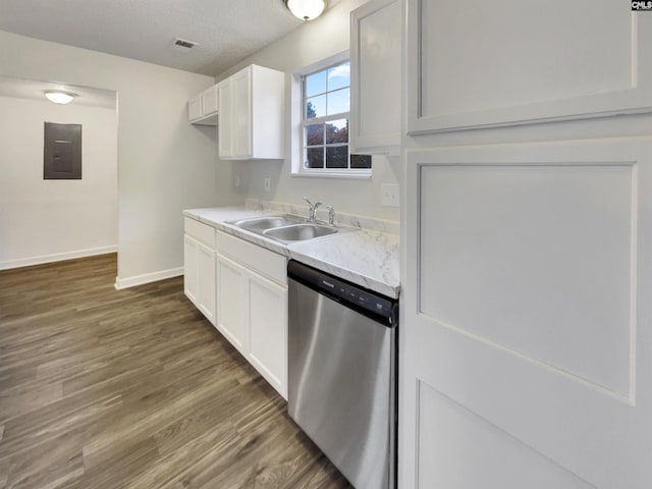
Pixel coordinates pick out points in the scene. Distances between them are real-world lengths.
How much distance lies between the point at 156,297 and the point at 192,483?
2.41 meters

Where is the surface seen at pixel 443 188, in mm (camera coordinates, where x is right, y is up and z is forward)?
(315, 149, 889)

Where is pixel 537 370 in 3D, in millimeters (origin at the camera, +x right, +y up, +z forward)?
(464, -276, 729)

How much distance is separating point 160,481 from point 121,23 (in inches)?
126

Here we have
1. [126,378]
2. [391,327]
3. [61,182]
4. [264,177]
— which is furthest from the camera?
[61,182]

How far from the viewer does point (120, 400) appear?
1.87 m

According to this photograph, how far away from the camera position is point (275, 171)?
122 inches

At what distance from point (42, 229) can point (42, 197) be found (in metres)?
0.45

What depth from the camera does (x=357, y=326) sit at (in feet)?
3.95

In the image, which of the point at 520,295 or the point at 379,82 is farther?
the point at 379,82

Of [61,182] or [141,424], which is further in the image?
[61,182]

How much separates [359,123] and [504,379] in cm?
129

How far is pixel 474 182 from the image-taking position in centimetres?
82

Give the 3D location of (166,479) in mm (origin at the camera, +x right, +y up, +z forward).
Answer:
(-659, -971, 1373)

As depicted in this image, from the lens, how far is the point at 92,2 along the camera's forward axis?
238 centimetres

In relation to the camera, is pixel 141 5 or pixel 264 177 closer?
pixel 141 5

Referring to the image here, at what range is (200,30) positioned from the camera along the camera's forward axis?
2.78 metres

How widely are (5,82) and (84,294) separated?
2.30 m

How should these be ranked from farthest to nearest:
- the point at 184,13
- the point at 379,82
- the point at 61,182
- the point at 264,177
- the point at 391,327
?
the point at 61,182 → the point at 264,177 → the point at 184,13 → the point at 379,82 → the point at 391,327

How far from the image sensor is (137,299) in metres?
3.37

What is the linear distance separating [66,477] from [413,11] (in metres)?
2.13

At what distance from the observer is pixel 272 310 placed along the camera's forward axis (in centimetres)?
177

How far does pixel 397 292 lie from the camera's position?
1.06 metres
